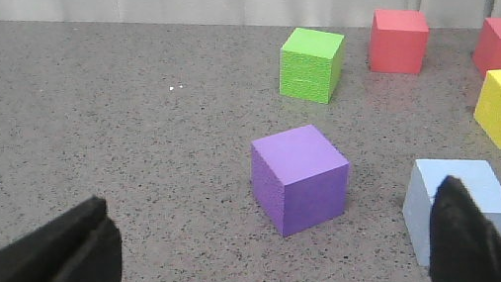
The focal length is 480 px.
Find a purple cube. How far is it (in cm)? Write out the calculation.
Position in the image: (299, 171)
Opposite edges: (283, 132), (319, 223)
Span in pixels = √((319 - 283)² + (223 - 132)²) = 98 px
Real span ≈ 8.3 cm
Depth = focal length × real span / span in pixels = 480 × 8.3 / 98 = 40.7 cm
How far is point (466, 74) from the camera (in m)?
0.63
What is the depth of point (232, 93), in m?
0.58
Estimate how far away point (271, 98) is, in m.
0.57
